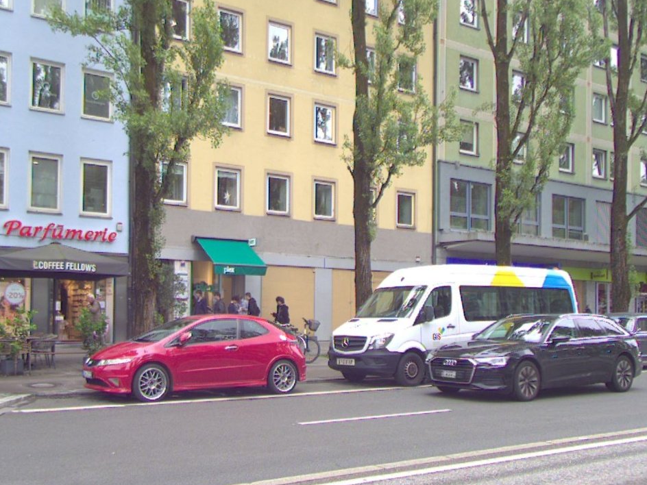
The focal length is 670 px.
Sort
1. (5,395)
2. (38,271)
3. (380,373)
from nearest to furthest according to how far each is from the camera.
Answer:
(5,395)
(380,373)
(38,271)

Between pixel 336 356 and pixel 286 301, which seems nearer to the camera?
pixel 336 356

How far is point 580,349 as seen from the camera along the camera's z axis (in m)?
13.2

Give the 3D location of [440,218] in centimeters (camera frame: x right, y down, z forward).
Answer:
(516, -103, 3146)

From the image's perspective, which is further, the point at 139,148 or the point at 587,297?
the point at 587,297

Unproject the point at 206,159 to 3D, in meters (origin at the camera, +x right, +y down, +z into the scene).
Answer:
(-4.28, -2.91, 24.53)

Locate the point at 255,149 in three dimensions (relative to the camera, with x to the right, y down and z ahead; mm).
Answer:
(-2621, -3406, 25916)

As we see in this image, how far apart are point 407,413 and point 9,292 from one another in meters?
15.0

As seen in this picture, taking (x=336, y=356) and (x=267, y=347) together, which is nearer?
(x=267, y=347)

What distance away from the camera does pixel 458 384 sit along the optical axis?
13231 millimetres

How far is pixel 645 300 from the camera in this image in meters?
41.8

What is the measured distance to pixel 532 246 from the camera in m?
34.1

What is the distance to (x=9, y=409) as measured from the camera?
29.5 feet

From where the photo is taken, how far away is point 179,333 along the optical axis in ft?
36.9

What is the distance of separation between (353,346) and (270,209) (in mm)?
12693

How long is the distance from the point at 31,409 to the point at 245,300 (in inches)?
543

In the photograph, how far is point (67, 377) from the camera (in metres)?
12.7

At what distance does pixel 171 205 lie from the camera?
23.6 m

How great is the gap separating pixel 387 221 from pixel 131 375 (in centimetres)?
2012

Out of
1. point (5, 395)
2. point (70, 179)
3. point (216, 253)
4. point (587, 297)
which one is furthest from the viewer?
point (587, 297)

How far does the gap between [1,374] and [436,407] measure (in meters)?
8.95

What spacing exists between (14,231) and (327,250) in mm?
12341

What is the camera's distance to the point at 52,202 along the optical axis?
69.3 feet
